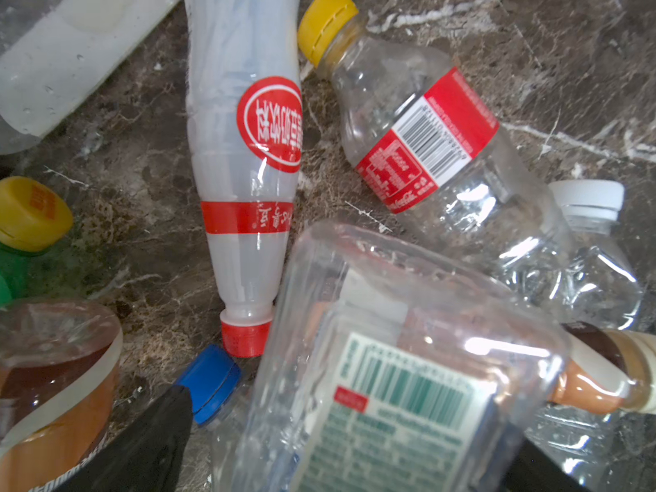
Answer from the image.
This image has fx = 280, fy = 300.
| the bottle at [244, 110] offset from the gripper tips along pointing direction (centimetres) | 6 |
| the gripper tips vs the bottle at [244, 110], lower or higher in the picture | lower |
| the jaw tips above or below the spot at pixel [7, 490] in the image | above |
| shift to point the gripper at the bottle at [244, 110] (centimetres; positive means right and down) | -3, -8 |
